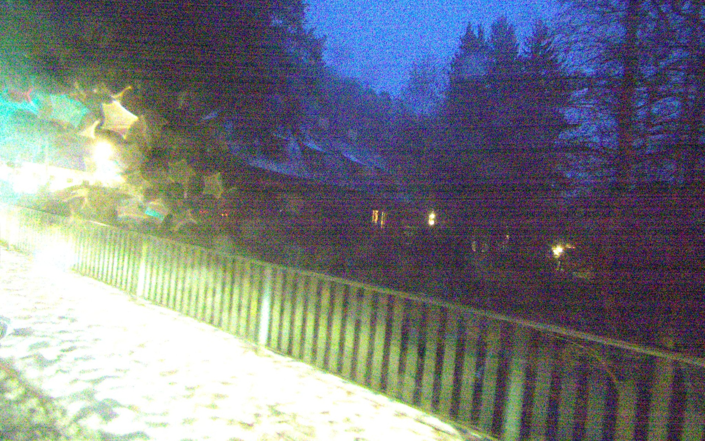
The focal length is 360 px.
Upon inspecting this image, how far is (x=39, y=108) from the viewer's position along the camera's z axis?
9753 mm

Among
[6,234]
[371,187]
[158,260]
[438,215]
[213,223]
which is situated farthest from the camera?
[438,215]

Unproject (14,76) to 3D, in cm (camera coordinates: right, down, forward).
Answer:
(-890, -389, 950)

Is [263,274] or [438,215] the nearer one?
[263,274]

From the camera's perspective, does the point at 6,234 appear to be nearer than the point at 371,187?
Yes

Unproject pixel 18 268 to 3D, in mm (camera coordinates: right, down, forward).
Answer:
(-5850, 642, 6315)

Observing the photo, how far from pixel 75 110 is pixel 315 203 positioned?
29.4ft

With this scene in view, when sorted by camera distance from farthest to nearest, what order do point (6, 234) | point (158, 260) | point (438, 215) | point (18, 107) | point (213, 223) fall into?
point (438, 215) → point (213, 223) → point (18, 107) → point (6, 234) → point (158, 260)

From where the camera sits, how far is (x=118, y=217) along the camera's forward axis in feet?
36.0

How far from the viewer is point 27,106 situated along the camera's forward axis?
956 cm

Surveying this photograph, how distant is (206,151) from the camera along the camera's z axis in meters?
9.02

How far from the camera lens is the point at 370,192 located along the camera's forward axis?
52.1ft

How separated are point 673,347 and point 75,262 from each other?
11.9 m

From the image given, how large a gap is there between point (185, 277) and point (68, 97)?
5.86m

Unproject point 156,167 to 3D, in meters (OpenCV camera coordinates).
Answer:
(-7.07, -2.15, 12.95)

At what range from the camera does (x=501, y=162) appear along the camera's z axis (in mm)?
10305

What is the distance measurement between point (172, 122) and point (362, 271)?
25.2 ft

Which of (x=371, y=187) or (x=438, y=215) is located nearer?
(x=371, y=187)

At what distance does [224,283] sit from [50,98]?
27.8 feet

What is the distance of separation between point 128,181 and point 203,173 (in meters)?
3.06

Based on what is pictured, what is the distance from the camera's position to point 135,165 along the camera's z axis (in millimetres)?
12856

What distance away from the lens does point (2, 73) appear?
10087 mm

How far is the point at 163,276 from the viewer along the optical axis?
1034 cm
